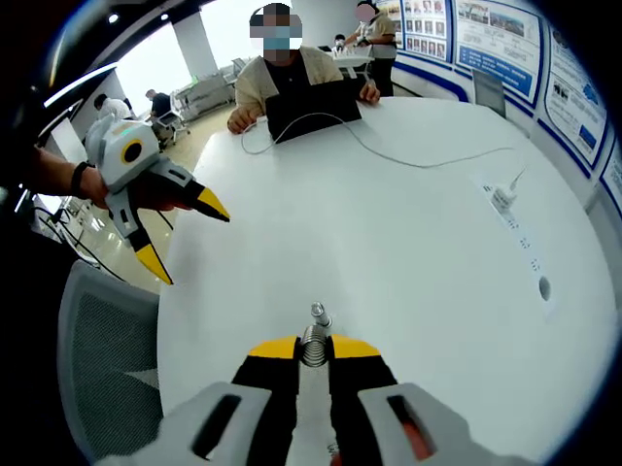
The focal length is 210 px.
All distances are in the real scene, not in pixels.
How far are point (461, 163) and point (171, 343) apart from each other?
58.4cm

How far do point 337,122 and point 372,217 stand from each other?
0.993ft

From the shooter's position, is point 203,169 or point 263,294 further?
point 203,169

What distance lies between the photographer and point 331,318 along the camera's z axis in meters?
0.205

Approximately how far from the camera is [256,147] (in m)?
0.425

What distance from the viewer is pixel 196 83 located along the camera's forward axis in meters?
2.572

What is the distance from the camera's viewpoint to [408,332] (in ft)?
0.602

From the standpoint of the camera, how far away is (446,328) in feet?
0.577

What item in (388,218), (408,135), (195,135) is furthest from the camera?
(195,135)

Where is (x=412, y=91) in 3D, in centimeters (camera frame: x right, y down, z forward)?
(150.7, -230.8, 227.4)

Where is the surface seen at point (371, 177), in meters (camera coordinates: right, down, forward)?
(0.092, -0.104, 0.315)

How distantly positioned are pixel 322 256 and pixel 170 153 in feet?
11.266

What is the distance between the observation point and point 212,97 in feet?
9.726

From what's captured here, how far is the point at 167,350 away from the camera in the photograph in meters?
0.195

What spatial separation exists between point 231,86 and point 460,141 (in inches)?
170.63

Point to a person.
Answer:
(293,87)

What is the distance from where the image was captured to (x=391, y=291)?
0.211 meters

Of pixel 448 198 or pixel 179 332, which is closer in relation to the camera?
pixel 179 332

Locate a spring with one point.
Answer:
(311, 344)
